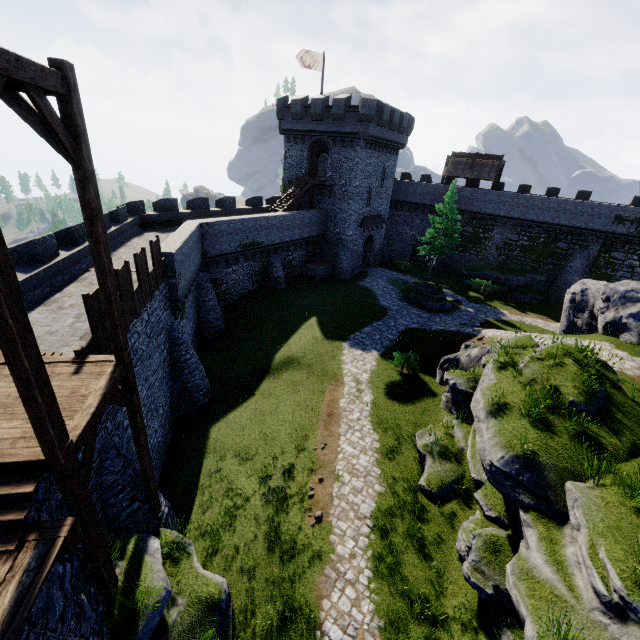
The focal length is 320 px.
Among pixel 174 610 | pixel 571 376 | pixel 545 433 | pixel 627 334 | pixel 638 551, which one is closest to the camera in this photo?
pixel 638 551

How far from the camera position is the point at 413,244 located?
149ft

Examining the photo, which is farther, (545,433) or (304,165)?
(304,165)

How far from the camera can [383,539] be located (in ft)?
35.1

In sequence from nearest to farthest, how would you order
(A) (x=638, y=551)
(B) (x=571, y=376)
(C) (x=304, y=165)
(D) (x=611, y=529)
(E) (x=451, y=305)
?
(A) (x=638, y=551) → (D) (x=611, y=529) → (B) (x=571, y=376) → (E) (x=451, y=305) → (C) (x=304, y=165)

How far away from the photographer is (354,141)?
103ft

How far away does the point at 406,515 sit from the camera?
1153 cm

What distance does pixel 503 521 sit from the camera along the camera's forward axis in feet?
32.9

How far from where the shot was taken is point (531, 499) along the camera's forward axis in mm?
8523

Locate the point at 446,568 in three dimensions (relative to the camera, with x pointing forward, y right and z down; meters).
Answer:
(10.06, 3.98, 7.81)

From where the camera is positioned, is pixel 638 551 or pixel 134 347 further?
pixel 134 347

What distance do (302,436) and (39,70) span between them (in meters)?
14.9

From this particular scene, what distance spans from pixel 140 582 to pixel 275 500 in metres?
5.08

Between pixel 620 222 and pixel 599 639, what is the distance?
130ft

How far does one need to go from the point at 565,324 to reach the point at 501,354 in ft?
35.6

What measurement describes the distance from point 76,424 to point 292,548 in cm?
823

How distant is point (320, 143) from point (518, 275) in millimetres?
25751

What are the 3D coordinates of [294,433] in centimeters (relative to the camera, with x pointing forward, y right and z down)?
(1600, -127, 568)

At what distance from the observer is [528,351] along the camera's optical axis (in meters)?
13.8

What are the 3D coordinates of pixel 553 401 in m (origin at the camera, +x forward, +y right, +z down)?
(10.62, 7.75, 2.70)

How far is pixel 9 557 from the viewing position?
184 inches

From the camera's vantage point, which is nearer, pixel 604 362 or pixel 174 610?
pixel 174 610

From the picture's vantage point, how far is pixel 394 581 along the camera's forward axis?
31.6 feet
